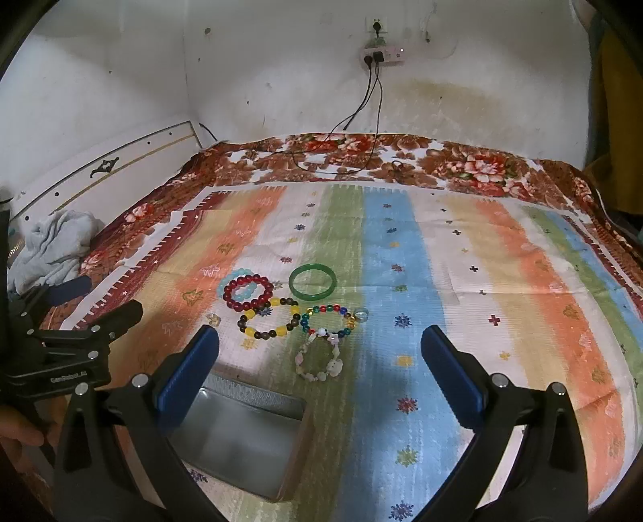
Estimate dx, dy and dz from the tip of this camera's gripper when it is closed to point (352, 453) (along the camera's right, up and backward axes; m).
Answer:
(0.028, -0.145, -0.048)

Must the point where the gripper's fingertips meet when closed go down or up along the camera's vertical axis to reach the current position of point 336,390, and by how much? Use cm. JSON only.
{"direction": "down", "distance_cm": 10.5}

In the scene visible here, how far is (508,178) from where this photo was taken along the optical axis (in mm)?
694

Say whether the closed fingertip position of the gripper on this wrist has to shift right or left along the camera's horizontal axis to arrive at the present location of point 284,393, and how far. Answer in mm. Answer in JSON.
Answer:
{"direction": "left", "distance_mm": 41}

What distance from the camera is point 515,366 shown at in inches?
8.65

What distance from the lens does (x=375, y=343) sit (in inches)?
11.21

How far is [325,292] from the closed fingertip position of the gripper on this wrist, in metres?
0.23

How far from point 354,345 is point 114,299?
44.6 centimetres

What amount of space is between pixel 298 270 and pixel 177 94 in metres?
1.23

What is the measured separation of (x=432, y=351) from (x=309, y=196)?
588 mm

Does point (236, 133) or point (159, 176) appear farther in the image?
point (236, 133)

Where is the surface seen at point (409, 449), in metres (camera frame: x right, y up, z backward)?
(0.083, -0.181, -0.171)

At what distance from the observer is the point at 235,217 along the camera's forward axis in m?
0.57

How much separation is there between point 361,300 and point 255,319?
0.15m

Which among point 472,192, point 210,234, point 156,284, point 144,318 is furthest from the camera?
point 472,192

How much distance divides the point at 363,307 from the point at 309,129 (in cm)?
96.0

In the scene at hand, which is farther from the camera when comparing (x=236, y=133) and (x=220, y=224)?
(x=236, y=133)

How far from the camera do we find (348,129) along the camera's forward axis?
98.0 centimetres

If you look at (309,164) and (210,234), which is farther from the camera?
(309,164)

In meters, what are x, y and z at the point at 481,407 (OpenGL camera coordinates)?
(0.050, -0.047, -0.055)

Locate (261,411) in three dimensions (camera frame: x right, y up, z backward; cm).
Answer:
(-6.2, -15.7, -21.5)

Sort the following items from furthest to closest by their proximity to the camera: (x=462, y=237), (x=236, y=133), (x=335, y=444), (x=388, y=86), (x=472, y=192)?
(x=236, y=133) → (x=388, y=86) → (x=472, y=192) → (x=462, y=237) → (x=335, y=444)

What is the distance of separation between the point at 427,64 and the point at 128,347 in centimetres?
126.7

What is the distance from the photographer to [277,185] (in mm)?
721

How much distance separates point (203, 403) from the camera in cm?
21.9

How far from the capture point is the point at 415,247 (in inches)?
17.09

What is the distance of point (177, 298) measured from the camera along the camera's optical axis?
357mm
